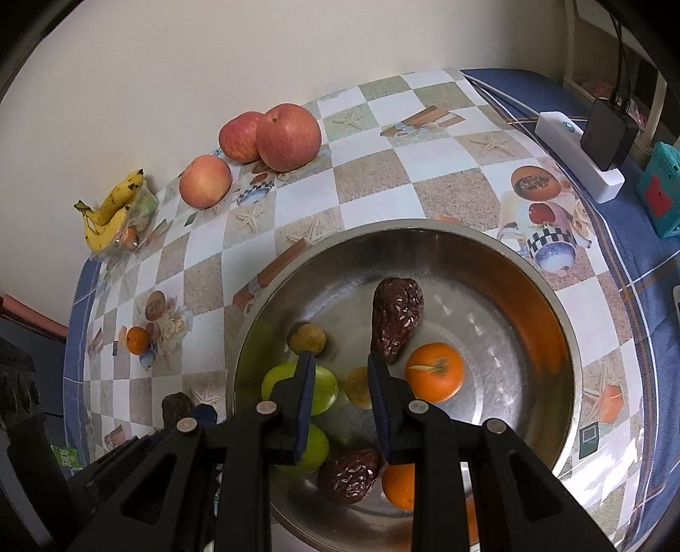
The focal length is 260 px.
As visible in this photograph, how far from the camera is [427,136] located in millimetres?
235

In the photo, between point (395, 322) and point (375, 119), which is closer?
point (395, 322)

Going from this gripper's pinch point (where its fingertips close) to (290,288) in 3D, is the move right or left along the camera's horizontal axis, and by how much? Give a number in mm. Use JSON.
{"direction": "left", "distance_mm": 36}

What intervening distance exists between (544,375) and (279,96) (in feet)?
1.561

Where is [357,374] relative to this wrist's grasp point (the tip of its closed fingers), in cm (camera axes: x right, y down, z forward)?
(1.1, 1.5, 2.9)

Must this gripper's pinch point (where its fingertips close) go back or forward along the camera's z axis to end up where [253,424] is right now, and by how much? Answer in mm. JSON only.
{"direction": "back", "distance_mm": 59}

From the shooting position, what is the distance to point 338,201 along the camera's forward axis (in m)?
0.230

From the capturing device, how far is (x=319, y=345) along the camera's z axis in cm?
18.3

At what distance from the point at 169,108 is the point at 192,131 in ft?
0.221

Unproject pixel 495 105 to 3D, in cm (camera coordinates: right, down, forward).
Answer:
(20.4, -24.4, 22.7)

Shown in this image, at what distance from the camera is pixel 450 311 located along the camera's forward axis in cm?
17.2

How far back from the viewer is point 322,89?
1.050 ft

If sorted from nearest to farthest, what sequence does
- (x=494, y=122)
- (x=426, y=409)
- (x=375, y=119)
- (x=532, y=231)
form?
(x=426, y=409) → (x=532, y=231) → (x=494, y=122) → (x=375, y=119)

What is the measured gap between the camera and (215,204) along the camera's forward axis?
0.315m

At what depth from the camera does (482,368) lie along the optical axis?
152 millimetres

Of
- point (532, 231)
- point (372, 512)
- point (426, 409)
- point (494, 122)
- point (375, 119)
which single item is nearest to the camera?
point (426, 409)

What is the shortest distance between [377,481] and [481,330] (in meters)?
0.130

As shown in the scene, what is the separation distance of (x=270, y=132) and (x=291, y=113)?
0.031m

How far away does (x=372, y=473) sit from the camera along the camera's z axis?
13.4cm

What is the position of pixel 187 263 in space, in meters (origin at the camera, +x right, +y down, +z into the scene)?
(-0.186, -0.035, 0.281)

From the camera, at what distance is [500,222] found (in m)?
0.174

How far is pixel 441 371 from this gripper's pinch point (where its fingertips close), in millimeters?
58

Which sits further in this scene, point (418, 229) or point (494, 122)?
point (494, 122)

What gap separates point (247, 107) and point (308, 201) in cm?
25.9

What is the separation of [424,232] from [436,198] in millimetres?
53

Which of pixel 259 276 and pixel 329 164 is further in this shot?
pixel 329 164

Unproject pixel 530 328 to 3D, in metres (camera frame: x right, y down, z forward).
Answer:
(0.126, 0.024, 0.137)
